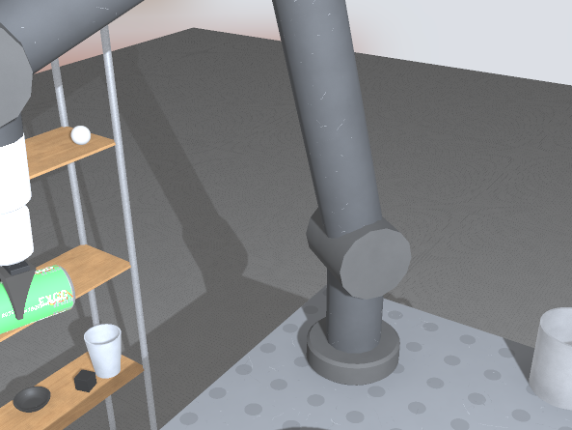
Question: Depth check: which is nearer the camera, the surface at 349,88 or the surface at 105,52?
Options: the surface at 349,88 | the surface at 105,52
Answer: the surface at 349,88

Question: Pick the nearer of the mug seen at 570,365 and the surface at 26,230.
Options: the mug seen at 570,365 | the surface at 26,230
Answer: the surface at 26,230

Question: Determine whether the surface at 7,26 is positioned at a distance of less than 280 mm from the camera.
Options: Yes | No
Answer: No

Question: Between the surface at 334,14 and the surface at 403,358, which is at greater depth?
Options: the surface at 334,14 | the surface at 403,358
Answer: the surface at 403,358

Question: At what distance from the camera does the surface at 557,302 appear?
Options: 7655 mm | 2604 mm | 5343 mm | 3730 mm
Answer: 2604 mm

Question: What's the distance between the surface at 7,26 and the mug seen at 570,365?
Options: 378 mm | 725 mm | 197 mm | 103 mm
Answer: 725 mm

